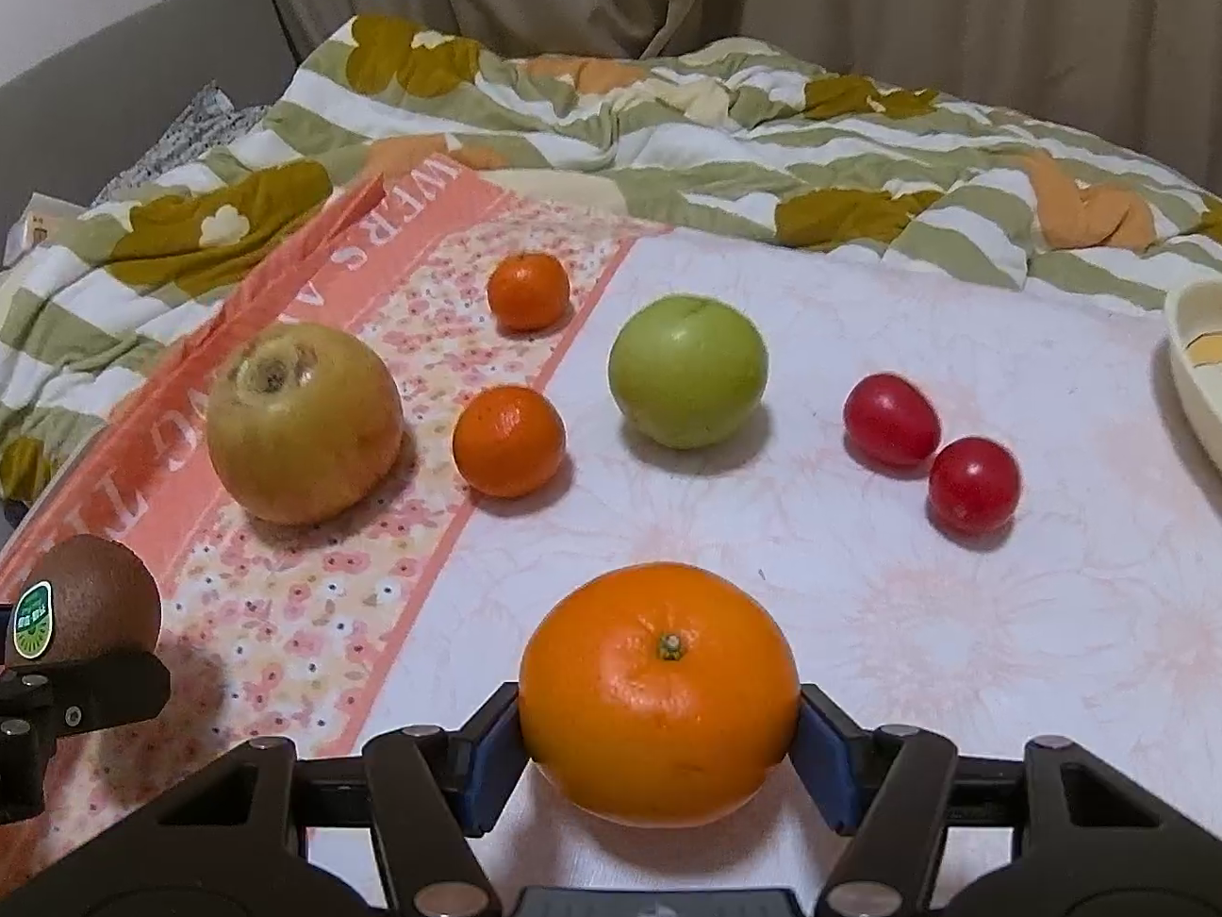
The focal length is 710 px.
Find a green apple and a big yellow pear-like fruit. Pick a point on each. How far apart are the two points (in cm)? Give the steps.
Green apple: at (688, 370), depth ≈ 21.5 cm
Big yellow pear-like fruit: at (301, 429), depth ≈ 20.1 cm
Offset across the image ≈ 12.3 cm
Depth offset = 21.5 - 20.1 = 1.4 cm
Total distance = √(offset across the image² + depth offset²) = √(12.3² + 1.4²) = 12.4 cm
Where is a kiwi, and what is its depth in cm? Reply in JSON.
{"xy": [93, 590], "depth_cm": 14.1}
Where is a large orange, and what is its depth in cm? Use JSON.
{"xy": [658, 687], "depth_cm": 11.4}
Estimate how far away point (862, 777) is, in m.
0.10
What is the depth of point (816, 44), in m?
1.11
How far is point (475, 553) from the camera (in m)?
0.22
